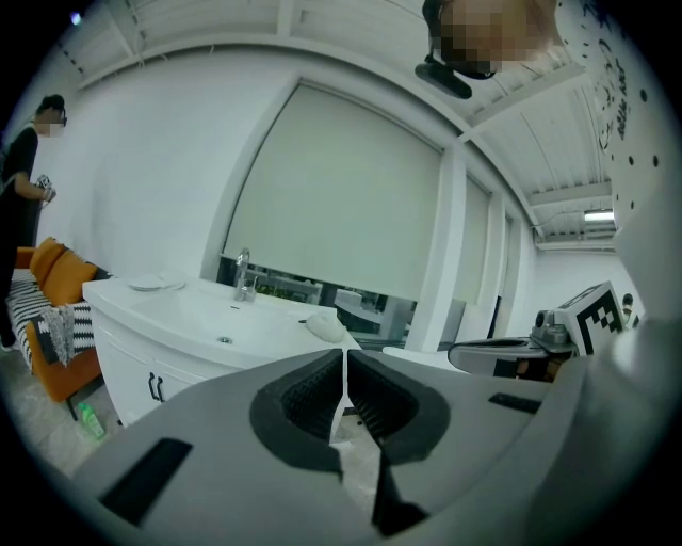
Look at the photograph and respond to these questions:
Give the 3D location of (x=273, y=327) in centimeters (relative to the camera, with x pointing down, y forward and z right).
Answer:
(23.7, 62.6, -29.5)

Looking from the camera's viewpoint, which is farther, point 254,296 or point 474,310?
point 474,310

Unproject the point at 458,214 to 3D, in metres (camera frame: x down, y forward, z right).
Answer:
(-0.517, 1.229, 1.046)

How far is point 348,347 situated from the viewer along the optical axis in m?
0.558

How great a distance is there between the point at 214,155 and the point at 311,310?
1.041 m

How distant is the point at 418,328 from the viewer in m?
1.274

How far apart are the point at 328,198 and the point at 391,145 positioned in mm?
797

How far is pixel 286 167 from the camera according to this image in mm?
923

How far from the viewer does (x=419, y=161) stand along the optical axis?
124.2 cm

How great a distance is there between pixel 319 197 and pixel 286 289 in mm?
939

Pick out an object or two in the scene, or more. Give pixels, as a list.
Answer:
- orange seat [60,271]

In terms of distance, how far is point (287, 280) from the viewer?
1.527m

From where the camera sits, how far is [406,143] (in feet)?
3.905

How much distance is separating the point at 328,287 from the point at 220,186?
92.1cm

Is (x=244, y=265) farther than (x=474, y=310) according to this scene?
No

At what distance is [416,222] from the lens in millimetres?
1258

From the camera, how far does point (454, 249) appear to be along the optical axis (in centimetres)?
122.4

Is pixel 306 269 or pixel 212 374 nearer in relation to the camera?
pixel 212 374
